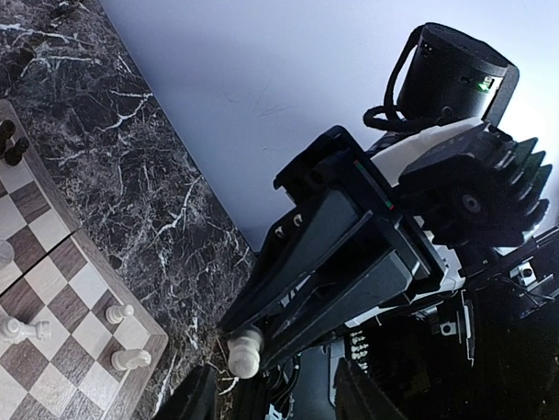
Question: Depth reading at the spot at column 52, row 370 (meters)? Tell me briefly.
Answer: 0.164 meters or so.

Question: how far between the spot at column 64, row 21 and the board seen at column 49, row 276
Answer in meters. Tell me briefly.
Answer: Roughly 0.379 meters.

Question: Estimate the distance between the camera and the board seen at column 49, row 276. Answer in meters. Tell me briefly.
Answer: Maybe 0.196 meters.

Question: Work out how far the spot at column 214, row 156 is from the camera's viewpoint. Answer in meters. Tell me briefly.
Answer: Approximately 0.615 meters.

